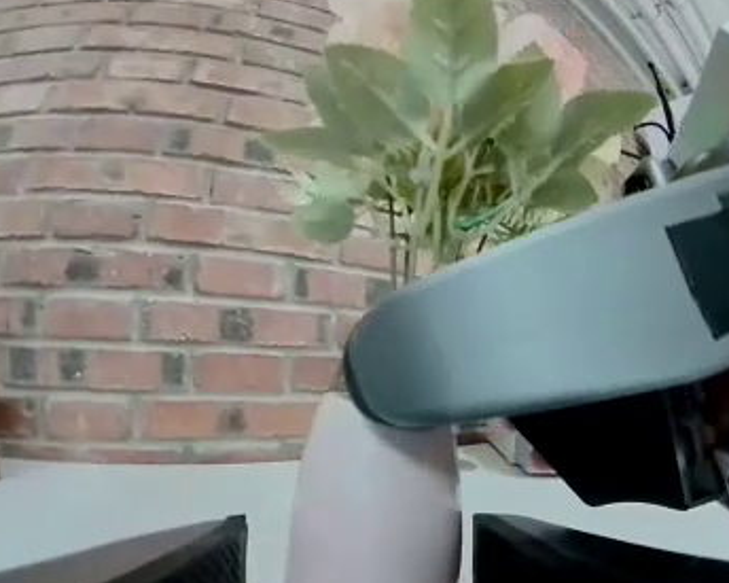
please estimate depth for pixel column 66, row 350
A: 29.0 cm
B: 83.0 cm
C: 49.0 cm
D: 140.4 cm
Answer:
A
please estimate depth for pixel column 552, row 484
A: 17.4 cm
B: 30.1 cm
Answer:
B
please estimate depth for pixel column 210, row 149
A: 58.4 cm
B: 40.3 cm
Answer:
B
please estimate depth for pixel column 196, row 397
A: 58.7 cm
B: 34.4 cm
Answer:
B
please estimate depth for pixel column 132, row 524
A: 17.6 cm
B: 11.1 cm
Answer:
A
